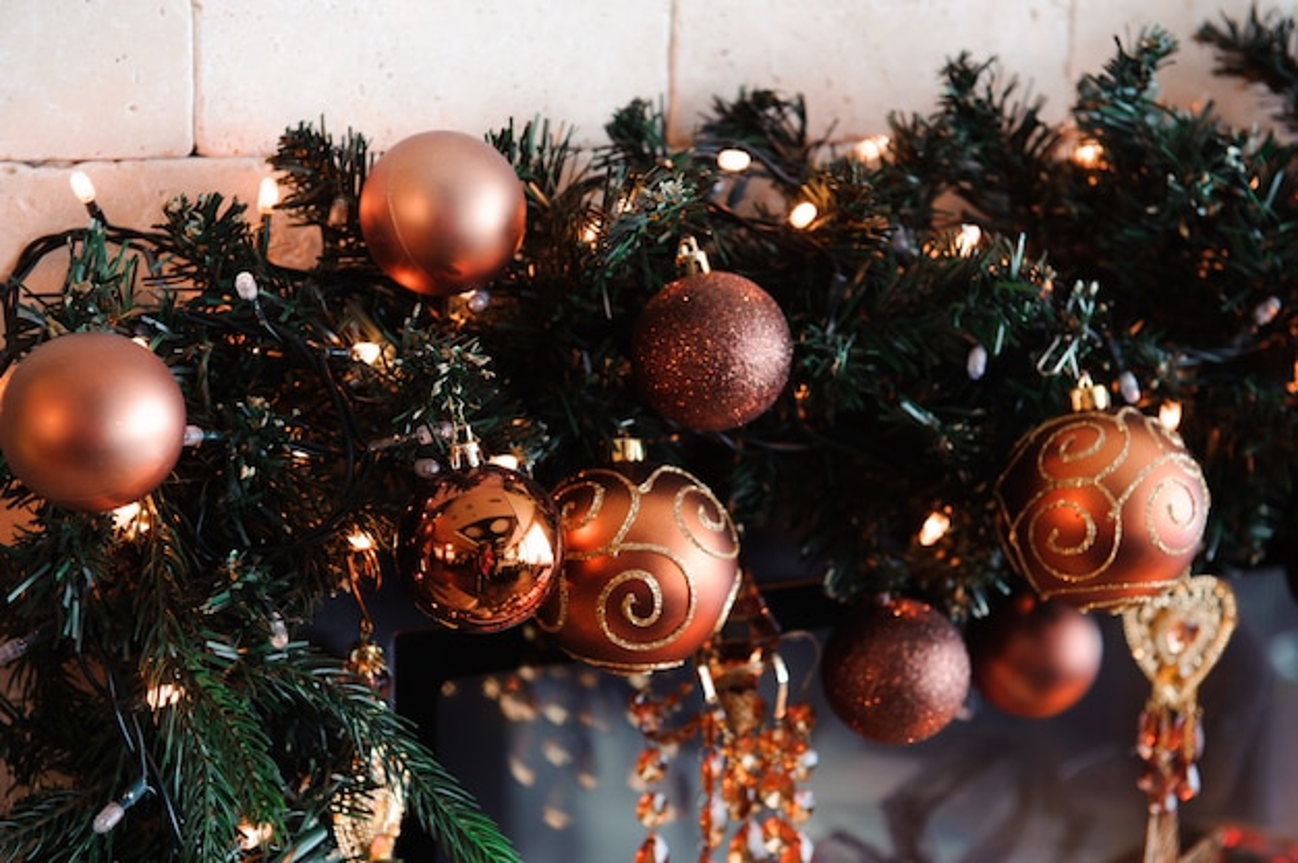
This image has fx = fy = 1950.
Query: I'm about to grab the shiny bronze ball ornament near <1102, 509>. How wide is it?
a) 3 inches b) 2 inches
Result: a
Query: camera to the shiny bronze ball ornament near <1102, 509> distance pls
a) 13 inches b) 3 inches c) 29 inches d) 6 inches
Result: c
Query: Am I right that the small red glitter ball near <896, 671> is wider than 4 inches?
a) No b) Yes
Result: a
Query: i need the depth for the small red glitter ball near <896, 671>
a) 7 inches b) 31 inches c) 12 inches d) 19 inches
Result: b
